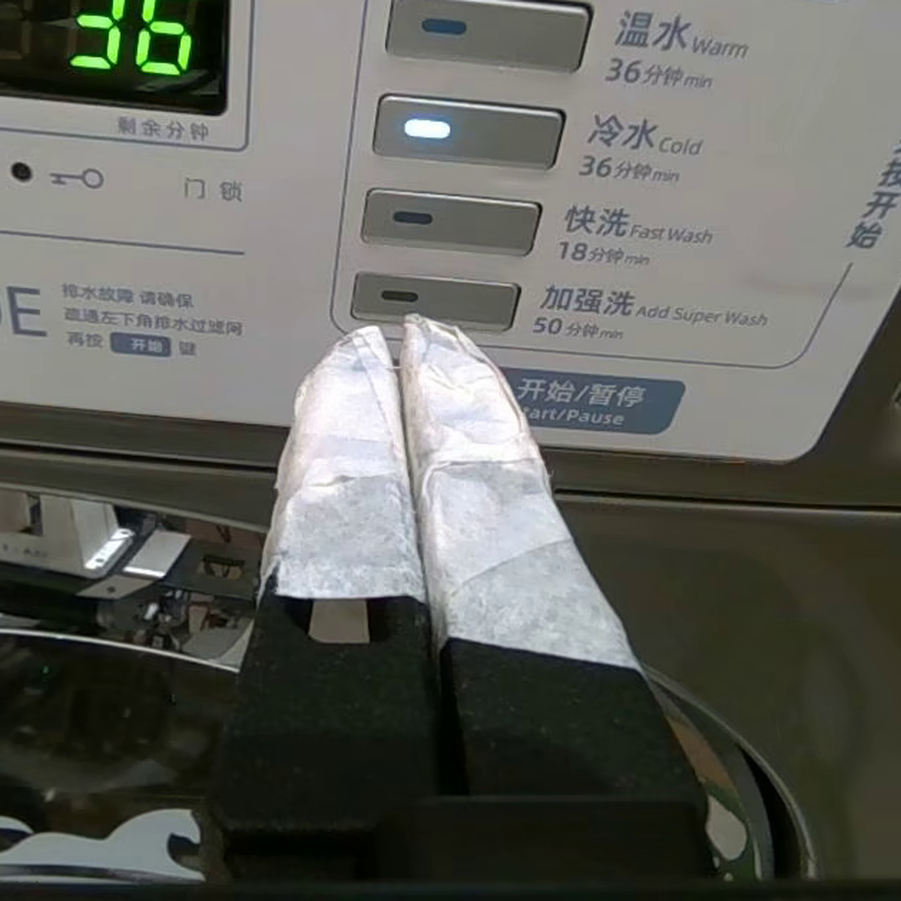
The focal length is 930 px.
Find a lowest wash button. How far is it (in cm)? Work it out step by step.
Location: (431, 300)
Edges: (353, 296), (514, 309)
Span in the image = sqrt((514 - 353)^2 + (309 - 296)^2) = 162 px
Actual span ≈ 2.6 cm
Distance from the camera = focal length * actual span / span in the image = 930 * 2.6 / 162 = 14.9 cm
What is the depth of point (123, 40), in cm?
12.8
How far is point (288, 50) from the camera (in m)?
0.125
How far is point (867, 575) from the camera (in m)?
0.180
